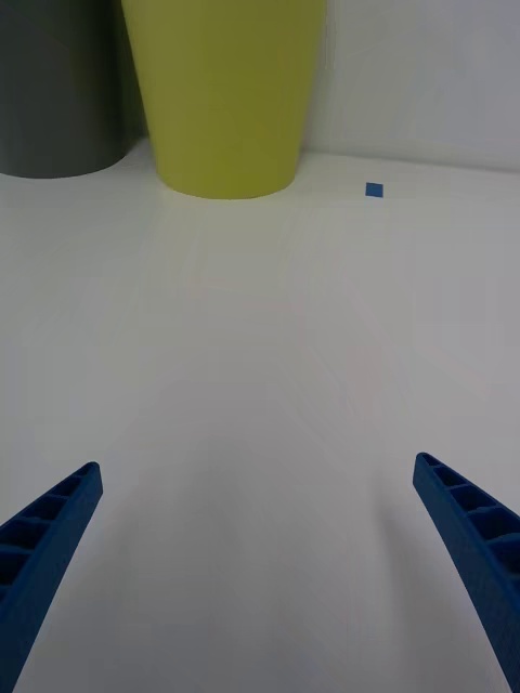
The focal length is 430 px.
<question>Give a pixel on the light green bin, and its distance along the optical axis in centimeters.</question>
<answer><223, 92>, 36.6 centimetres</answer>
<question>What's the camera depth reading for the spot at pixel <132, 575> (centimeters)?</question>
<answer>17.1 centimetres.</answer>
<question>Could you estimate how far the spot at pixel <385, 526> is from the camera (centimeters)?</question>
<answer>19.0 centimetres.</answer>
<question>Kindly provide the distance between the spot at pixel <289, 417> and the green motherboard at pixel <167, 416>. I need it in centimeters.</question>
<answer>Not found.</answer>
